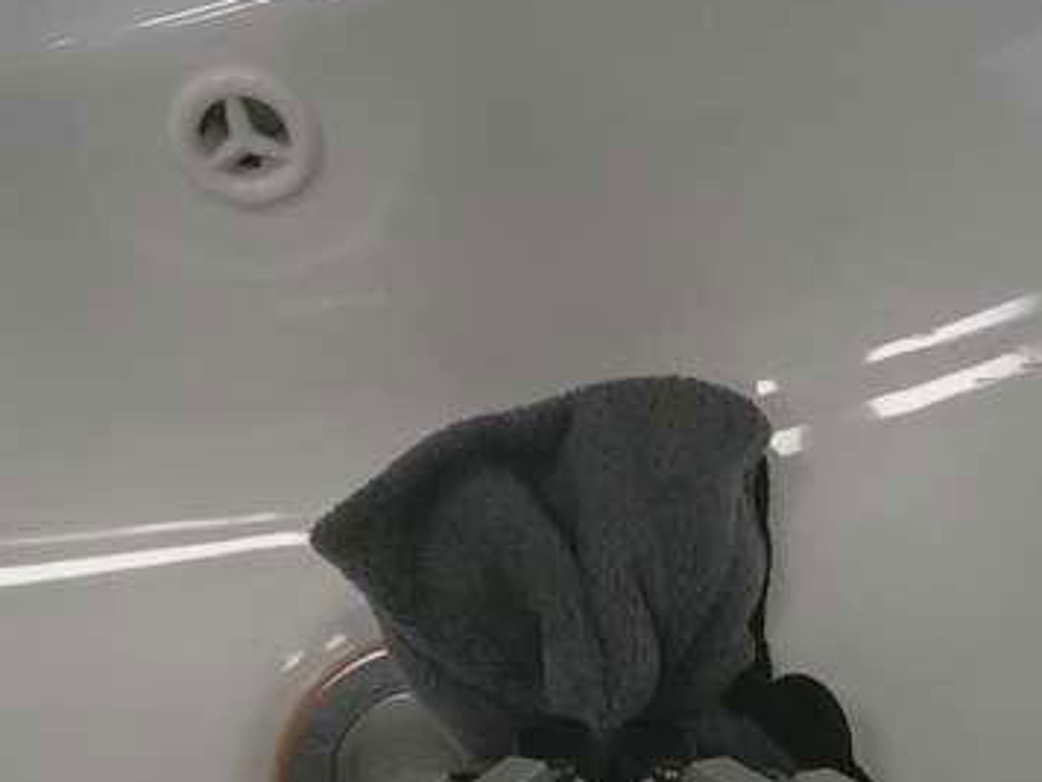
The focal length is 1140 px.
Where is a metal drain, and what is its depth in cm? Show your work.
Position in the image: (241, 124)
Edge pixels: (210, 71), (274, 199)
Span in pixels = √((274 - 210)² + (199 - 71)²) = 143 px
Real span ≈ 2.6 cm
Depth = focal length · real span / span in pixels = 1140 · 2.6 / 143 = 20.7 cm
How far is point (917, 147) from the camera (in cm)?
21.2
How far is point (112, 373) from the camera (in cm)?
25.0
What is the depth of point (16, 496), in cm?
26.4
